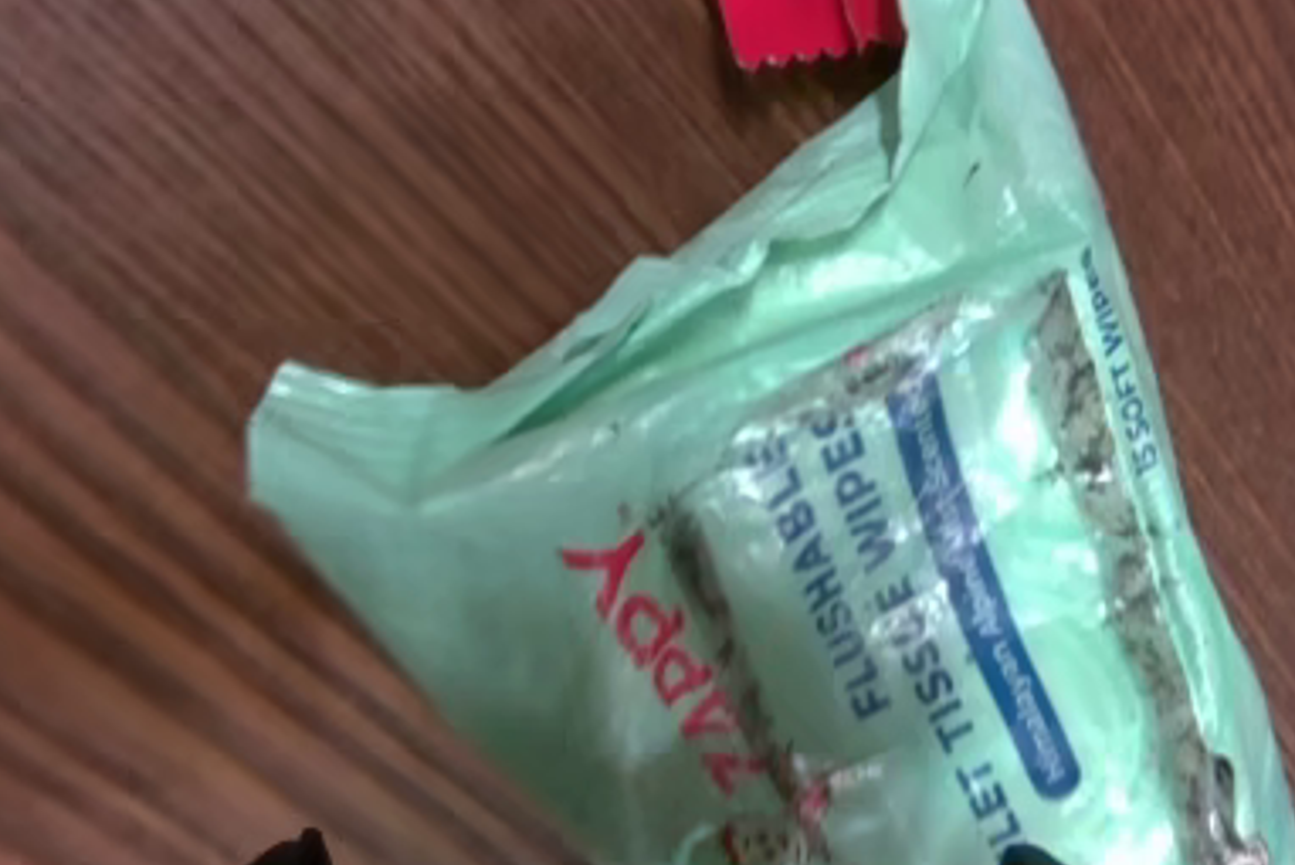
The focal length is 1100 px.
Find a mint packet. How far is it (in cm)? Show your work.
Position in the image: (774, 568)
Edges: (556, 819), (1154, 384)
Span in pixels = sqrt((1154 - 556)**2 + (819 - 384)**2) = 739 px
Physical span ~ 6.7 cm
Depth = focal length * physical span / span in pixels = 1100 * 6.7 / 739 = 10.0 cm
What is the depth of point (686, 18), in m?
0.104
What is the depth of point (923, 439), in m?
0.092
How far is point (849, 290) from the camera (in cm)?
9.3
